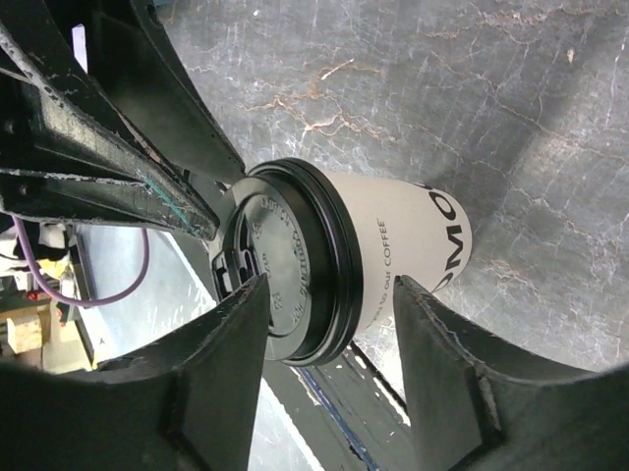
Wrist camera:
Right or left: which way to slide the gripper toward the lid seen at [286, 237]? Answer: Left.
From the fingertips, how far forward (along the gripper axis) is the cup seen at [335, 231]? Answer: 0.7 inches.
Approach-axis distance from fingertips to the lid seen at [286, 237], please. Answer: 0.8 inches.
